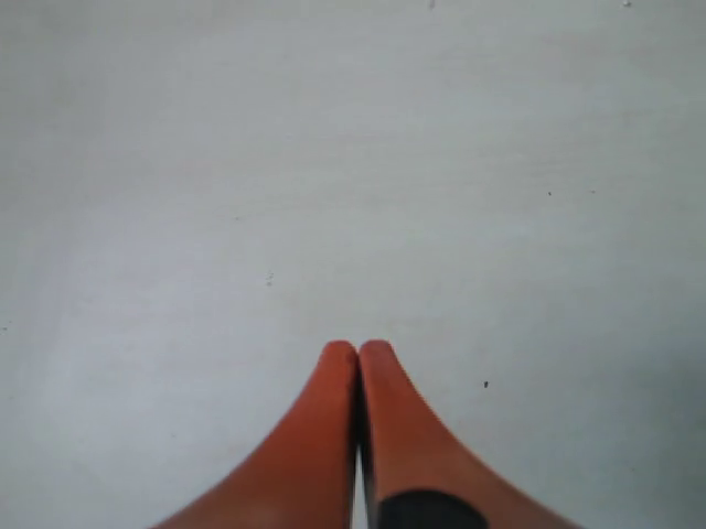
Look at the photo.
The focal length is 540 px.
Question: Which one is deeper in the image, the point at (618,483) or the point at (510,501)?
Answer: The point at (618,483)

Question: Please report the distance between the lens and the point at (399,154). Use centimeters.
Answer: Around 32.1 centimeters

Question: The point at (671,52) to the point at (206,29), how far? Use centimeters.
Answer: Around 28.6 centimeters

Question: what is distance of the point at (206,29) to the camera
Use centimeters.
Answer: Around 35.1 centimeters

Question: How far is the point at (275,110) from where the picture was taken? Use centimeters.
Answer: Around 33.3 centimeters

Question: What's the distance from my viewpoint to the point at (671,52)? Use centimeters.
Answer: Around 32.9 centimeters

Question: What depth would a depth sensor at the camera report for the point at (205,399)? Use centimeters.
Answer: Around 29.0 centimeters

